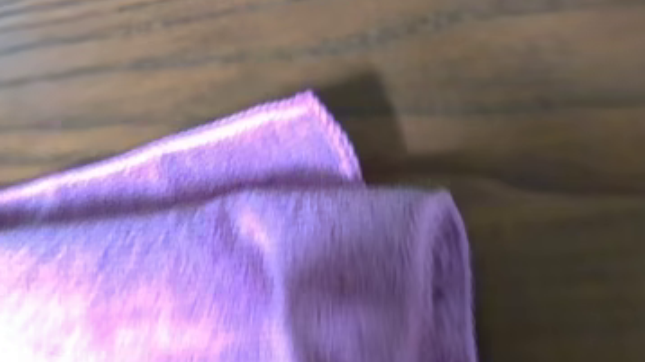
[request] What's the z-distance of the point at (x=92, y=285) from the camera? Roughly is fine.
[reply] Maybe 15 centimetres.
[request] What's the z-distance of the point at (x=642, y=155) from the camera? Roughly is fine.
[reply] Maybe 13 centimetres.
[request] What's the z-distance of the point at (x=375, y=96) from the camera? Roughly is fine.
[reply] Maybe 15 centimetres.
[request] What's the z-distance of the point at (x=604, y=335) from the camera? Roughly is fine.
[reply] Maybe 12 centimetres.
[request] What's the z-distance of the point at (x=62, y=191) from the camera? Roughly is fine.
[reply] Maybe 18 centimetres.
